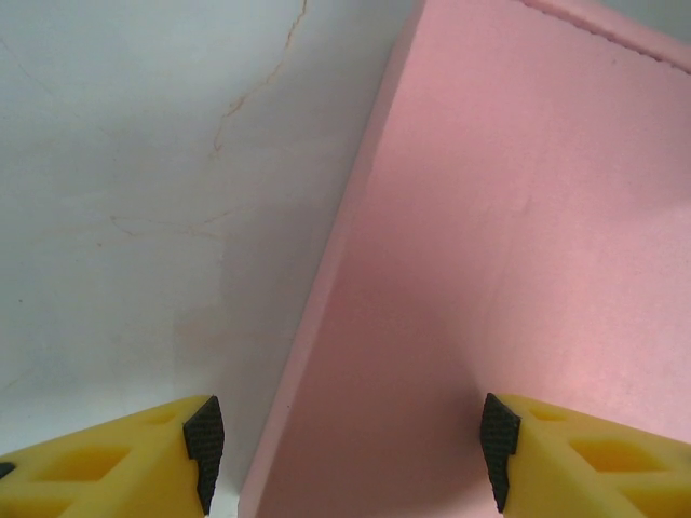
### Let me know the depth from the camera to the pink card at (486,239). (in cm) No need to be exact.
9cm

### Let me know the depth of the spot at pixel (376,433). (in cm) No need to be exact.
9cm

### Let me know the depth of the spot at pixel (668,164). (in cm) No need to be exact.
10cm

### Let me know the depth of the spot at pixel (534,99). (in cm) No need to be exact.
9cm

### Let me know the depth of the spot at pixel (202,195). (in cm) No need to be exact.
12cm

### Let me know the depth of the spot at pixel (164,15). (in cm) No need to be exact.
12cm

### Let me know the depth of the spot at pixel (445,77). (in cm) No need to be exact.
9cm

